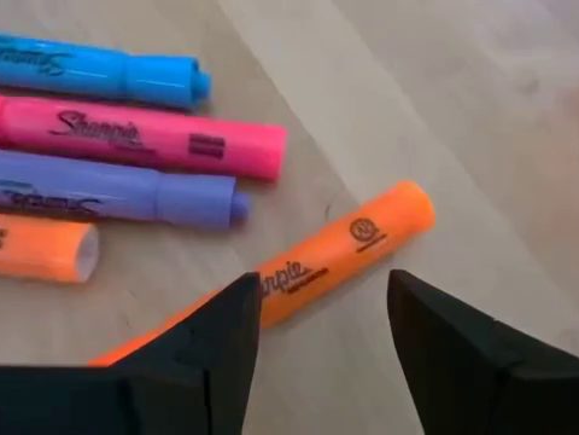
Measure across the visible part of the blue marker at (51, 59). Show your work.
Actual span ≈ 1.6 cm
Endpoints: (48, 91), (54, 42)
Apparent span = sqrt((54 - 48)^2 + (91 - 42)^2) = 49 px
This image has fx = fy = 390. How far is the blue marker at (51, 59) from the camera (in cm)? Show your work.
Depth = focal length * actual span / apparent span = 390 * 1.6 / 49 = 12.7 cm
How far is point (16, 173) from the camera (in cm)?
11.7
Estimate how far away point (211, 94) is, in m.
0.153
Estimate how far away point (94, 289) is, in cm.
12.3
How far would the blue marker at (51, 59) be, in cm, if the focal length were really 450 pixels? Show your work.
Depth = focal length * actual span / apparent span = 450 * 1.6 / 49 = 14.7 cm
